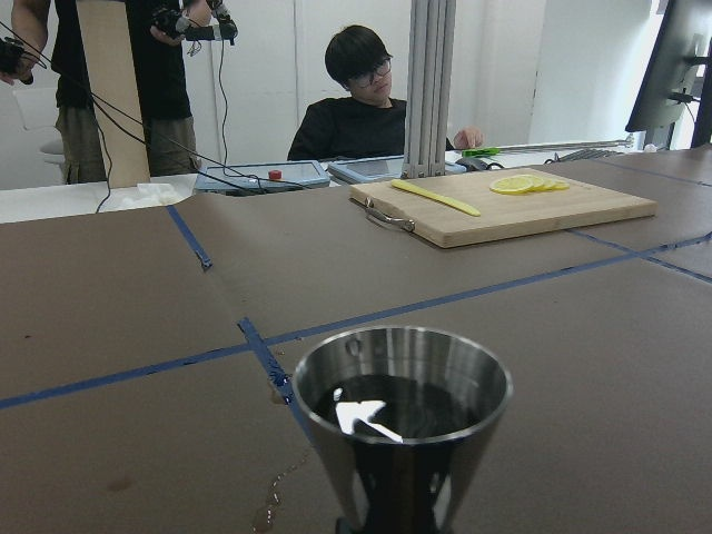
Estimate how far from the lens the surface at (196, 468) is. around 254 millimetres
Estimate how far from the lens the surface at (80, 439) is. around 273 millimetres
Estimate how far from the lens the surface at (603, 424) is. around 287 millimetres
Estimate how far from the lens the surface at (177, 434) is. around 277 millimetres
Estimate how far from the lens the surface at (653, 442) is. around 274 millimetres
Estimate how far from the lens the surface at (176, 450) is. around 266 millimetres
What's the depth of the surface at (269, 45) in this frame? around 2509 millimetres
